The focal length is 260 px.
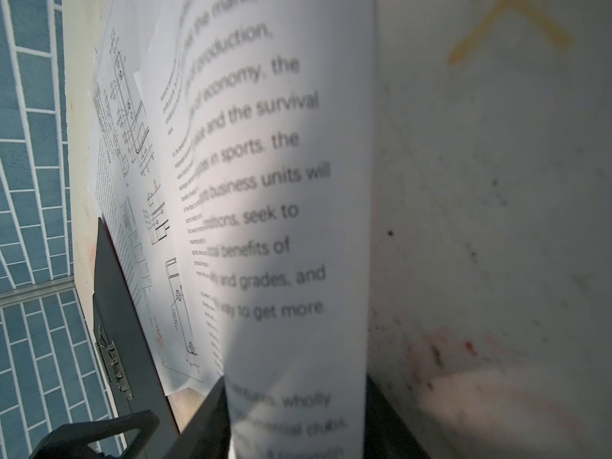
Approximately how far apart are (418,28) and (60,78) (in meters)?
0.530

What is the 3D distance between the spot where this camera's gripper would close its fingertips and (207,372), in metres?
0.119

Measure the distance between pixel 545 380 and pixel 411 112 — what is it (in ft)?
0.220

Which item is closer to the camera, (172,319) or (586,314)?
(586,314)

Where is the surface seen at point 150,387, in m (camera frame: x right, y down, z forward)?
(-0.196, 0.186, 0.304)

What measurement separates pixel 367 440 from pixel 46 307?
3.480 feet

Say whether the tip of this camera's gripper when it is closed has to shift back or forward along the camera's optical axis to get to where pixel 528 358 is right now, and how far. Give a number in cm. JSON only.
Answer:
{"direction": "back", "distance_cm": 3.0}

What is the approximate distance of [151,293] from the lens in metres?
0.241

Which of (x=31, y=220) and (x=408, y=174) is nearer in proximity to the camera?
(x=408, y=174)

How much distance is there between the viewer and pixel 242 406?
0.067 m

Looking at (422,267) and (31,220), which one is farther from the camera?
(31,220)

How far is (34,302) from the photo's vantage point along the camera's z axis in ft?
2.365

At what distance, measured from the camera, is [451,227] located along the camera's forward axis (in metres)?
0.069

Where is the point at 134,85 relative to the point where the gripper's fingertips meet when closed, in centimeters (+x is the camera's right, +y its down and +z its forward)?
(-12.1, -15.4, 9.5)

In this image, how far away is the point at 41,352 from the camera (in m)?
0.677

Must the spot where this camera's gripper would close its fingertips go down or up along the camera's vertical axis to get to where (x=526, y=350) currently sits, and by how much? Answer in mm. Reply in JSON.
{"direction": "up", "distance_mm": 28}

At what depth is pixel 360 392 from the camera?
6.7 centimetres

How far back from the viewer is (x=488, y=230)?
64 mm

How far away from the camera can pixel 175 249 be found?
0.182 m

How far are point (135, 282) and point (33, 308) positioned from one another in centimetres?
78.9

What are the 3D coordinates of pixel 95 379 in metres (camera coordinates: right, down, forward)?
(-0.637, 0.423, 0.717)

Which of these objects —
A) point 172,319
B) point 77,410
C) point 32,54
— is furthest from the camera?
point 77,410

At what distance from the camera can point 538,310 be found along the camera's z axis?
0.060 meters

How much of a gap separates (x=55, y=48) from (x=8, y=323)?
2.515 ft

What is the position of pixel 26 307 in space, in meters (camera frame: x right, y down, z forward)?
(-0.837, 0.218, 0.706)

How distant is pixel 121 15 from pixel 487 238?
258mm

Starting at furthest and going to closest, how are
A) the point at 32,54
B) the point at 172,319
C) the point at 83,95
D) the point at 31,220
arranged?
the point at 31,220 → the point at 32,54 → the point at 83,95 → the point at 172,319
